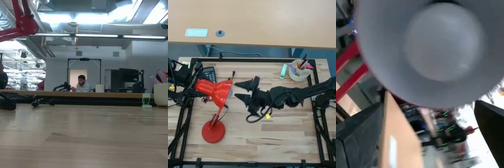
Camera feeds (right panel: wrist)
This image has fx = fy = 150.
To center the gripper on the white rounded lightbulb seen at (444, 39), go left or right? right
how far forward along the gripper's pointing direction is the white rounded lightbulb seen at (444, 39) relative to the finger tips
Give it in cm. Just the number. 4.4
